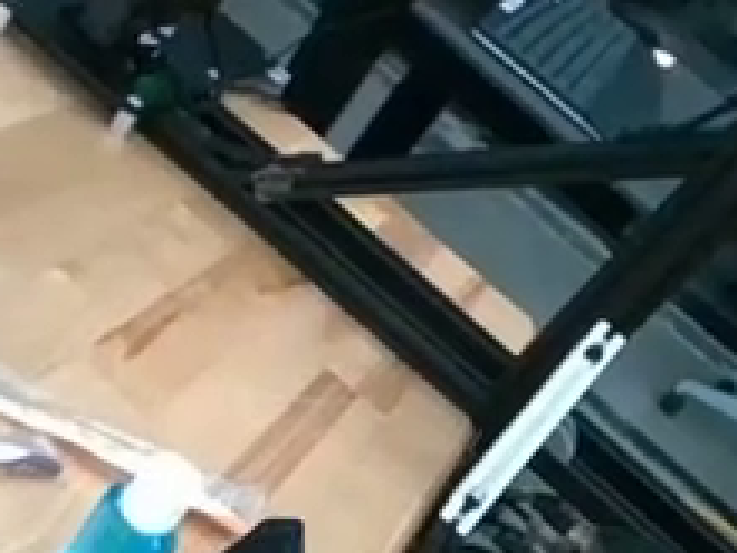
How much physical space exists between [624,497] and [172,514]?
41.6cm

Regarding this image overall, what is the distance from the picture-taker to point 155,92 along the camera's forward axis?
72.6cm

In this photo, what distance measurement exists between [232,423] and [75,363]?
0.09 m

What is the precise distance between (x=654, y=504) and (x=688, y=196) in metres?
0.23

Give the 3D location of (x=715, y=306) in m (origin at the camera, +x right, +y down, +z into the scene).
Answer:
(1.084, 0.101, 3.428)

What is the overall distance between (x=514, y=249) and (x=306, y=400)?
227.4 cm

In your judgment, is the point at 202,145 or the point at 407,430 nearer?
the point at 407,430

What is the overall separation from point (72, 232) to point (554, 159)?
0.922ft

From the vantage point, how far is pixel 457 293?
2.719 ft

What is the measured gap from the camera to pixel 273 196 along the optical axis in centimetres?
71.9

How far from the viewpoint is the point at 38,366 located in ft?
1.72

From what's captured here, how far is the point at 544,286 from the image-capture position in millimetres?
2777

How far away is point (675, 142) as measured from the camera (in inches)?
24.29

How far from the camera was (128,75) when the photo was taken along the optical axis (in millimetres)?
727

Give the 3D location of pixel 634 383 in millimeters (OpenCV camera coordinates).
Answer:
(739, 303, 3024)

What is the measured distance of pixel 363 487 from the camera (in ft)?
1.98

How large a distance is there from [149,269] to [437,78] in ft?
1.75

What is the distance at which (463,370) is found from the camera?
28.69 inches

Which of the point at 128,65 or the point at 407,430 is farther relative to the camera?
the point at 128,65

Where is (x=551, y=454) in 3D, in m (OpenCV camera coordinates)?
(0.120, 0.118, 0.709)
